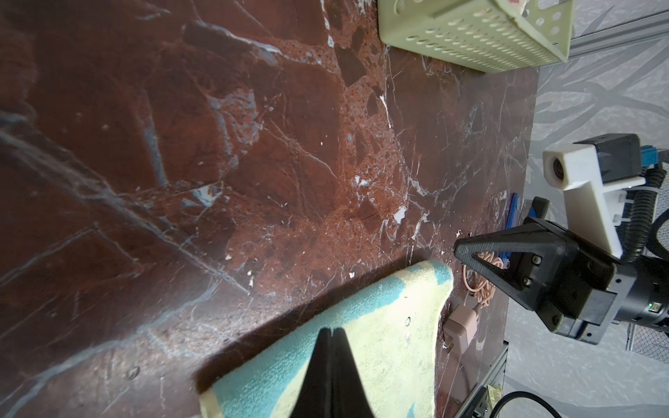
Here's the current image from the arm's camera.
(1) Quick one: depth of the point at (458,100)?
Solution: 29.2 cm
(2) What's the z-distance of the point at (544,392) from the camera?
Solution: 60.7 cm
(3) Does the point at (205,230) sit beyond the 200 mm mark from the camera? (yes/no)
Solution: no
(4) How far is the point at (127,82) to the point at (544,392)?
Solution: 95.2 cm
